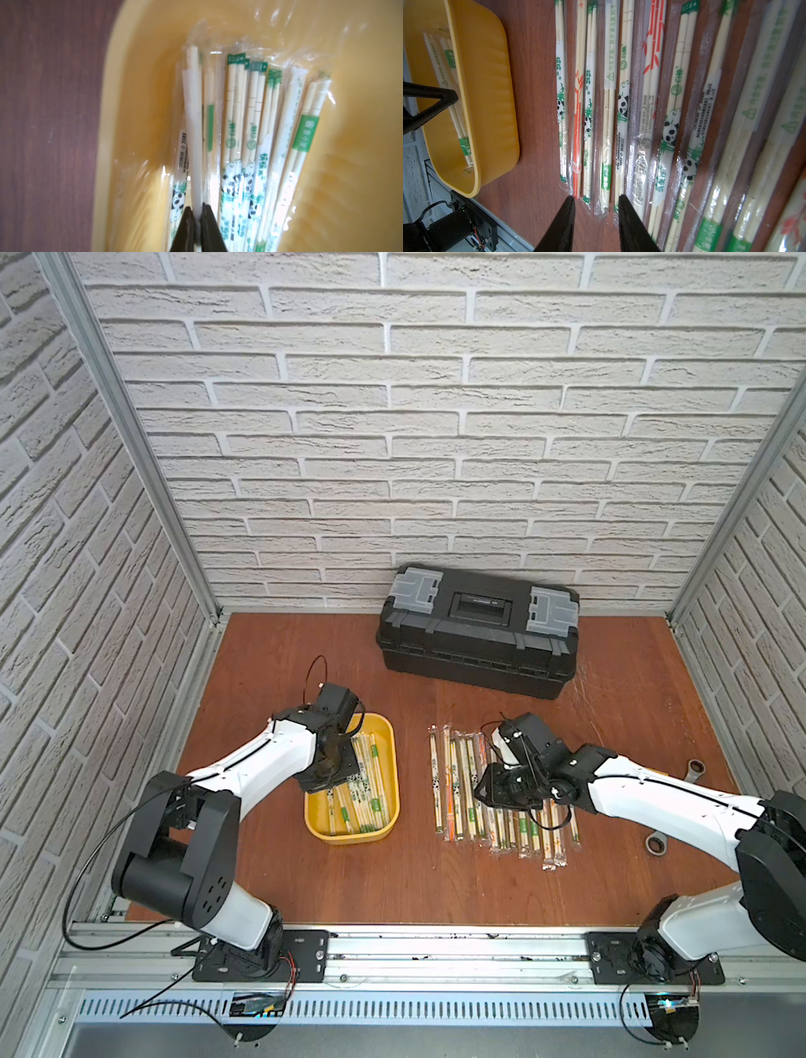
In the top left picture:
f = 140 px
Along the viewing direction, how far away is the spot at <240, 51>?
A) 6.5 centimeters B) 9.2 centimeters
B
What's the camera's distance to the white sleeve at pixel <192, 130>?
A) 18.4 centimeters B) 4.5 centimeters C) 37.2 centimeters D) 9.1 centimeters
D
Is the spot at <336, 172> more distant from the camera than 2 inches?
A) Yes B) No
A
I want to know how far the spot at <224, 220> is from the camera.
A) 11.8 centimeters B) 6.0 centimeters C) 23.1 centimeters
A
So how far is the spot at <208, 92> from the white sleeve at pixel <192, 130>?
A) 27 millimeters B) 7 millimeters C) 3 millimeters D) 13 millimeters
A
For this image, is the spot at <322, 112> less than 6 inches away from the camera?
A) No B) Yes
B
